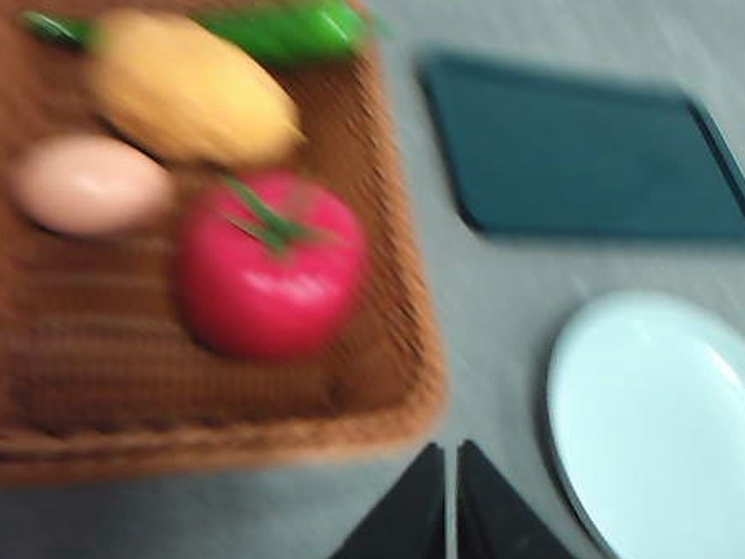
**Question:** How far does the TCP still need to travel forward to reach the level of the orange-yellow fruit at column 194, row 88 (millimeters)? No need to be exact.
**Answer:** 247

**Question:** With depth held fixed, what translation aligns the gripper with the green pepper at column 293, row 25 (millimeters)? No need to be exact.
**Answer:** 84 left / 60 up

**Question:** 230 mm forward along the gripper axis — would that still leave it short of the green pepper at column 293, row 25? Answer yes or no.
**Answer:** yes

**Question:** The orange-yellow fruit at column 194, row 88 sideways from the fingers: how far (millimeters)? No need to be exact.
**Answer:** 118 left

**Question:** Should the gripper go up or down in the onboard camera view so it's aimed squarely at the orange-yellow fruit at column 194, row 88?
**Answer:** up

